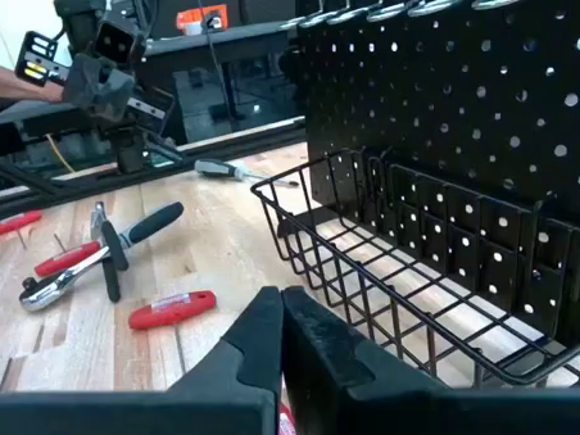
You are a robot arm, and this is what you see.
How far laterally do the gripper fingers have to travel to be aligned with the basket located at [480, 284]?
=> Right by 0.160 metres
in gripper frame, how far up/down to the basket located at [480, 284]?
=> Down by 0.082 metres
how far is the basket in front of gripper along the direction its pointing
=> Roughly 0.167 metres
